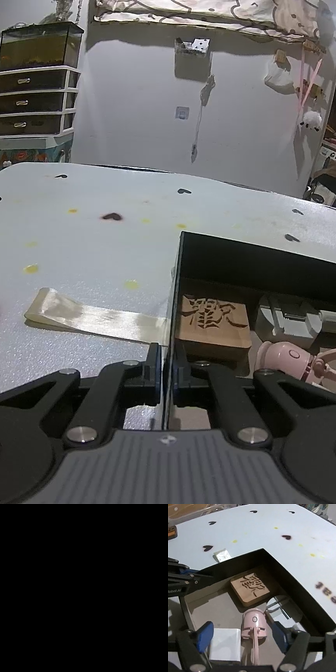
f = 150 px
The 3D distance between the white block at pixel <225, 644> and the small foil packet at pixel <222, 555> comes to 23.2 centimeters.
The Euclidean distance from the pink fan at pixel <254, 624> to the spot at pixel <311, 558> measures 25.6 centimeters.
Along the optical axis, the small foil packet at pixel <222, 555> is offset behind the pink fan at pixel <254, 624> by 13.4 centimeters.
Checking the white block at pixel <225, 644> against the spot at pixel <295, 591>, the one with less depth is the white block at pixel <225, 644>.
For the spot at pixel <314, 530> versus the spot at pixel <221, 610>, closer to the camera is the spot at pixel <221, 610>.
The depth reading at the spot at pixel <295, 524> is 50.5 centimeters.
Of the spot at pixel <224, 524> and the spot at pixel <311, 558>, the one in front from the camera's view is the spot at pixel <311, 558>.
